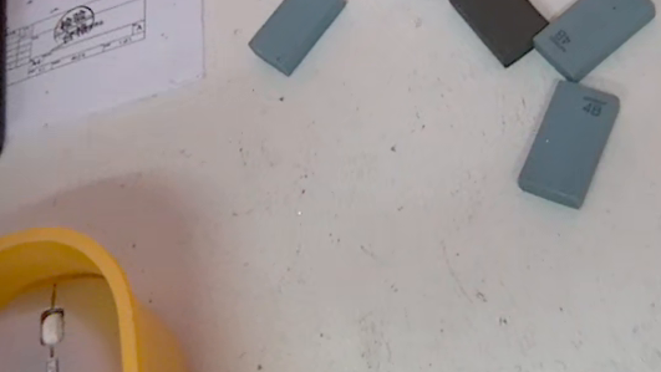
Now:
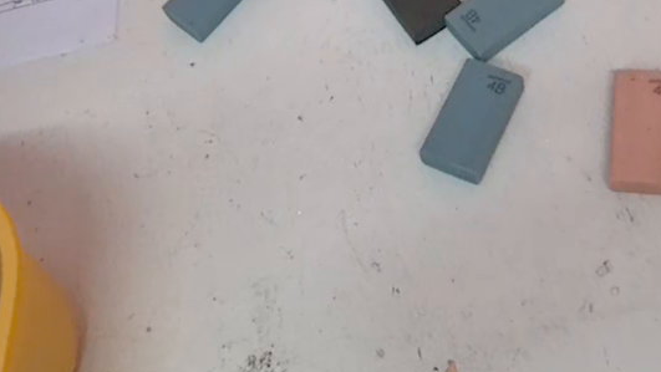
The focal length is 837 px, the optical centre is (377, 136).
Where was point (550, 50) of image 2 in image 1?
[645, 66]
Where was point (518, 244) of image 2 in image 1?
[624, 269]
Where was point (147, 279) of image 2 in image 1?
[255, 317]
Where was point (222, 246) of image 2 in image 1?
[325, 282]
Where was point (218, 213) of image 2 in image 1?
[319, 248]
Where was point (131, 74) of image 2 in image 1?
[222, 111]
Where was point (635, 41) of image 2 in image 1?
out of view
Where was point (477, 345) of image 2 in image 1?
out of view
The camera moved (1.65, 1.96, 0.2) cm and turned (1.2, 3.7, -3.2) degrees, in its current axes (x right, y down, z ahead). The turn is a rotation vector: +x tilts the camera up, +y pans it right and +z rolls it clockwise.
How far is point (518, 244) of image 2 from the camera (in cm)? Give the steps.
In image 1: (624, 269)
Lens distortion: small, but non-square pixels can throw off triangulation
Depth ≈ 31.8 cm
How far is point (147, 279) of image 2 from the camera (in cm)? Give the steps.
In image 1: (255, 317)
Lens distortion: small, but non-square pixels can throw off triangulation
Depth ≈ 34.3 cm
